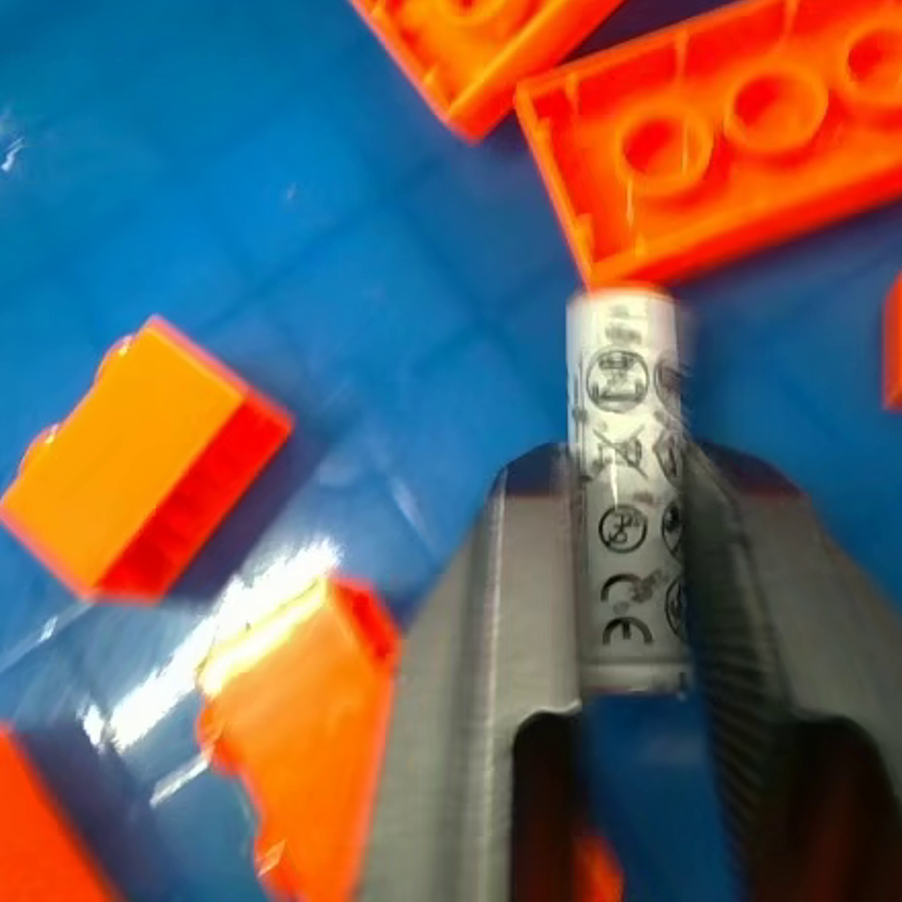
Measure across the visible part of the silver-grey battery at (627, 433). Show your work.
Actual size ≈ 4.8 cm
Endpoints: (624, 289), (633, 691)
Apparent size = √((633 - 624)² + (691 - 289)²) = 402 px
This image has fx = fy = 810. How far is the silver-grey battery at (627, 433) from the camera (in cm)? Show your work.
Distance from the camera = focal length × actual size / apparent size = 810 × 4.8 / 402 = 9.7 cm
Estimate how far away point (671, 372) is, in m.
0.095
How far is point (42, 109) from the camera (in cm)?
14.4
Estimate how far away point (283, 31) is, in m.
0.140
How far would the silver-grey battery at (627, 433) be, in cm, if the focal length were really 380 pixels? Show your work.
Distance from the camera = focal length × actual size / apparent size = 380 × 4.8 / 402 = 4.5 cm
